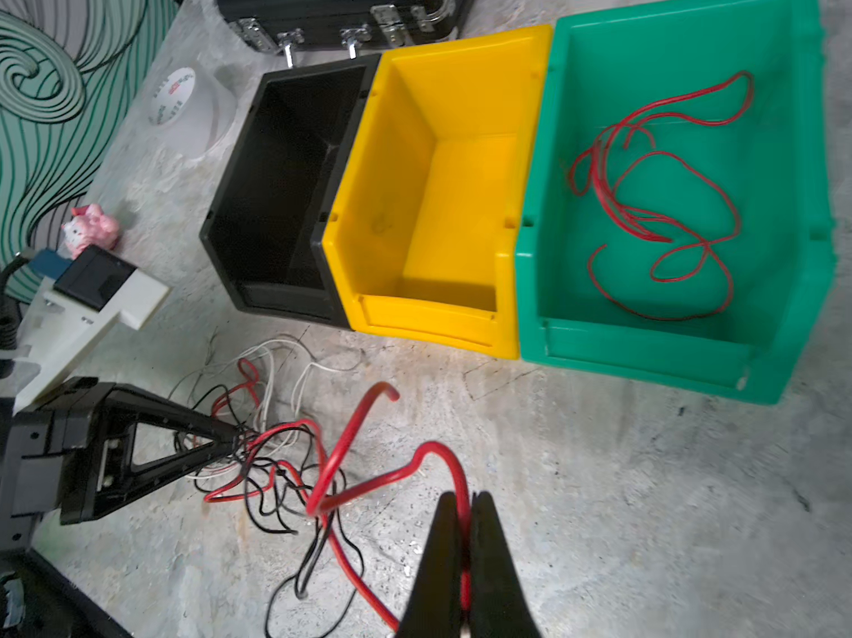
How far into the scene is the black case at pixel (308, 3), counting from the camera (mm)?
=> 366 mm.
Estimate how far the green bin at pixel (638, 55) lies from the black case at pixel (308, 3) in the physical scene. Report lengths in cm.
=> 32.1 cm.
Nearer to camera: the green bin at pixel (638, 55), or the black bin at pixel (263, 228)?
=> The green bin.
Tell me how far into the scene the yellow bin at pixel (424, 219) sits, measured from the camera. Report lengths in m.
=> 0.304 m.
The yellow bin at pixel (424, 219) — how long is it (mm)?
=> 180 mm.
